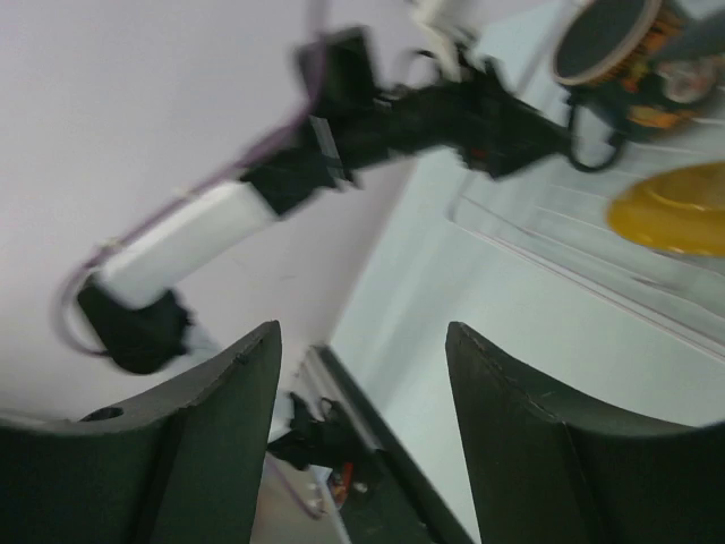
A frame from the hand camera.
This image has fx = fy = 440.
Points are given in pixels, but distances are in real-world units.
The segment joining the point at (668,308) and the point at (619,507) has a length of 40.0 cm.
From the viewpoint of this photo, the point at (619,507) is 5.4 cm away.
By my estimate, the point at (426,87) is 37.9 cm from the camera.
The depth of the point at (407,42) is 88.0 cm.
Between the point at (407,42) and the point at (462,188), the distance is 37.2 cm.
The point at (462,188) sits 71.6 cm from the camera.
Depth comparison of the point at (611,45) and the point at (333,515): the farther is the point at (333,515).
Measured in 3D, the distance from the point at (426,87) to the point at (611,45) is 16.0 cm.
